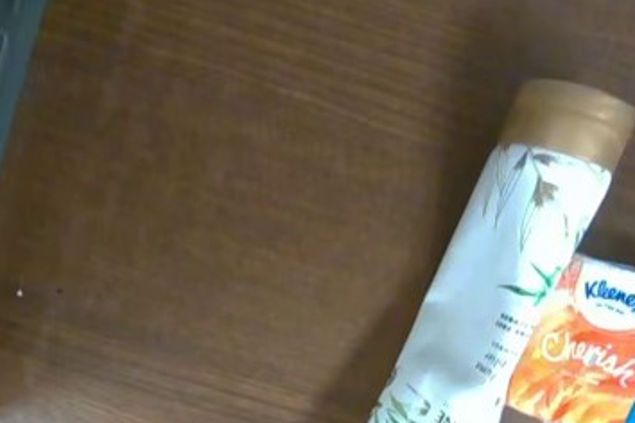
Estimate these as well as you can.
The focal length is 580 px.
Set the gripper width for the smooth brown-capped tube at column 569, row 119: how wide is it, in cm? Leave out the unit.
2.8
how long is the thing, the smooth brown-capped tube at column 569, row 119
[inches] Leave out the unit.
1.9
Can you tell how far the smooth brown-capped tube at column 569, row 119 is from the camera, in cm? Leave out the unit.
23.1
